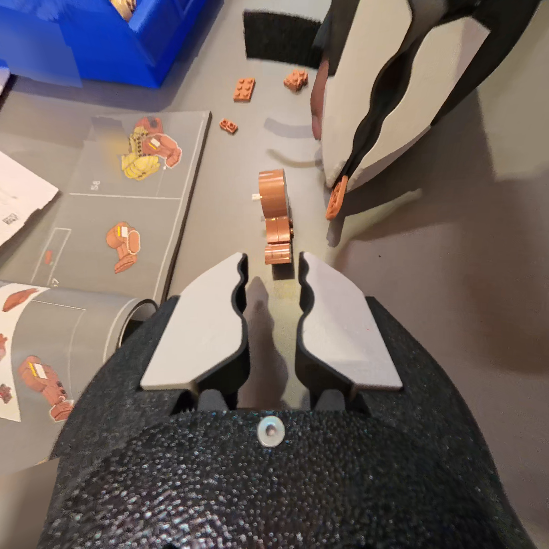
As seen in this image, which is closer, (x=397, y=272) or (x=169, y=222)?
(x=397, y=272)

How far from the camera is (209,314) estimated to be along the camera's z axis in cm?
8.4

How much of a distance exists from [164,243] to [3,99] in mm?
312

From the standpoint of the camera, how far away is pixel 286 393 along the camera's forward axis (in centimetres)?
14.7

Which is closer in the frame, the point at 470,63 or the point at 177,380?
the point at 177,380

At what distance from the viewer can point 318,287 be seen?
0.098 meters

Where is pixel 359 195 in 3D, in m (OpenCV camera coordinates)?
(0.064, -0.059, 0.174)

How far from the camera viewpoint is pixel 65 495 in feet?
0.142

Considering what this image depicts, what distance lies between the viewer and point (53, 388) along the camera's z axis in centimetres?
14.6

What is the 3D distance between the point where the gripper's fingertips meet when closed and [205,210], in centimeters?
8.6

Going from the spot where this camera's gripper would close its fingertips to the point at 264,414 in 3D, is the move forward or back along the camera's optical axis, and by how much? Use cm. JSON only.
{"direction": "back", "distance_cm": 9.1}

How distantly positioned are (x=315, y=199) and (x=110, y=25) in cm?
21.3

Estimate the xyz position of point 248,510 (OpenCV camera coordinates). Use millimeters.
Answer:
(-4, 40, 39)

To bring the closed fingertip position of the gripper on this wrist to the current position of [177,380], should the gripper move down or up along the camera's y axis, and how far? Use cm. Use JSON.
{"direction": "down", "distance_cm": 4.0}

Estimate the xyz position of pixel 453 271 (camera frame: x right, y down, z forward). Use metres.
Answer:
(0.117, -0.002, 0.150)

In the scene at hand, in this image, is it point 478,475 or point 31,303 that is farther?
point 31,303

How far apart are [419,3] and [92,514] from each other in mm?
219

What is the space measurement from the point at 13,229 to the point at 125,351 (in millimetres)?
244

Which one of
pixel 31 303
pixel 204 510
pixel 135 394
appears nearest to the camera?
pixel 204 510

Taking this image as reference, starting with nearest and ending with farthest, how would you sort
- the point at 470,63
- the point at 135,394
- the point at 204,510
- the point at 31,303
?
the point at 204,510 < the point at 135,394 < the point at 470,63 < the point at 31,303

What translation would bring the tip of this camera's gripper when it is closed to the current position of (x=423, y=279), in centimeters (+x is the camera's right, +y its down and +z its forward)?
(9.8, 1.4, 0.9)

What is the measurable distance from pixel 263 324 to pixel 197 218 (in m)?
0.103

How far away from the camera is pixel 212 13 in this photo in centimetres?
25.6

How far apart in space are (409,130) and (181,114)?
0.660 ft

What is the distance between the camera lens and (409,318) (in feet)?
0.481

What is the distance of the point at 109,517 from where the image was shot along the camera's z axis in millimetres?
38

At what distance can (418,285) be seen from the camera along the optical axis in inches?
5.95
